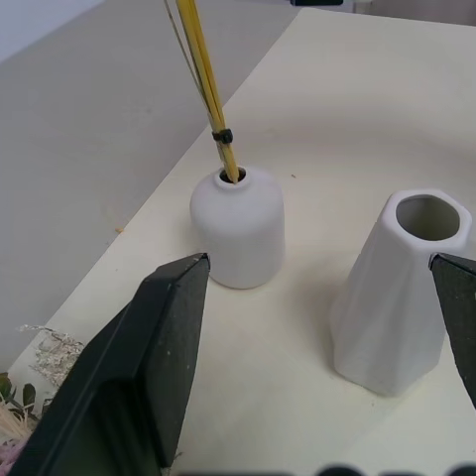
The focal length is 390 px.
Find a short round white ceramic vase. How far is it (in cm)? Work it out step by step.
Position in the image: (236, 217)
Opposite edges: (194, 228), (284, 228)
Size in pixels = 284 - 194 = 90 px
Physical size: about 6.7 cm
Distance from the camera = focal length * physical size / size in pixels = 390 * 6.7 / 90 = 29.0 cm
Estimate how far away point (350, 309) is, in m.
0.229
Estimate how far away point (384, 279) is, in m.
0.194
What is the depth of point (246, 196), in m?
0.269
